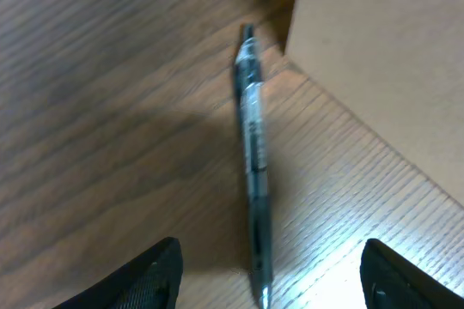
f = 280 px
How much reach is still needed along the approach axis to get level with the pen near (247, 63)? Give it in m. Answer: about 0.07 meters
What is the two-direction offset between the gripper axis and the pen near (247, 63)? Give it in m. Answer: left by 0.01 meters, up by 0.05 meters
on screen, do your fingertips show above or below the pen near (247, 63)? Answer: below
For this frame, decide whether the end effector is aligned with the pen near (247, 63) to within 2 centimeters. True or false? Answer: false
